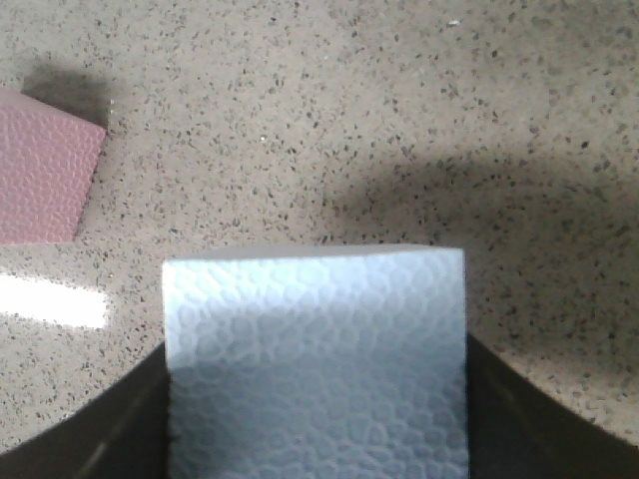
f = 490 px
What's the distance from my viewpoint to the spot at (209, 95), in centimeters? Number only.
22.3
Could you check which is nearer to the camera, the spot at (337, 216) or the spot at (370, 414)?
spot at (370, 414)
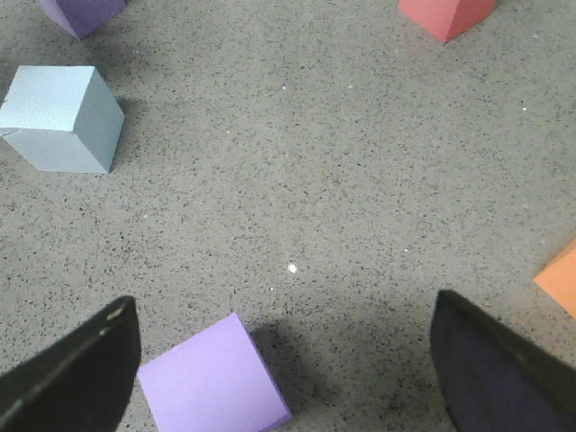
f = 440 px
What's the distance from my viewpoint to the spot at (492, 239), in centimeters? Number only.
32.2
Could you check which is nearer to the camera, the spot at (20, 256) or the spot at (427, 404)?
spot at (427, 404)
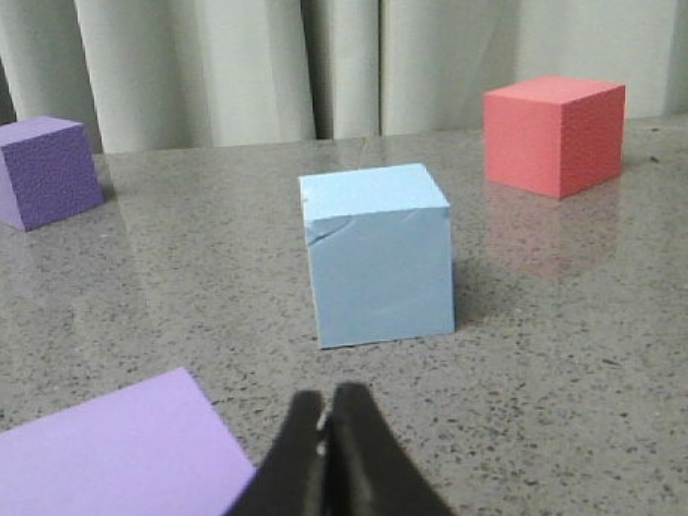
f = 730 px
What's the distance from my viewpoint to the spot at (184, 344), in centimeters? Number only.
33.5
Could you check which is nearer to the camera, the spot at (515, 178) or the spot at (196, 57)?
spot at (515, 178)
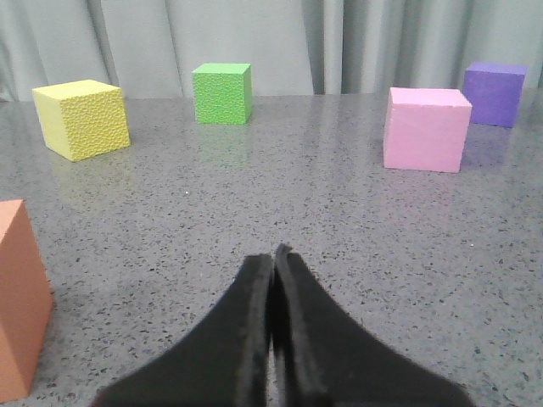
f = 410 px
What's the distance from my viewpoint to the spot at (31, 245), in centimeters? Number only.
19.9
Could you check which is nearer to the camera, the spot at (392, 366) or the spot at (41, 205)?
spot at (392, 366)
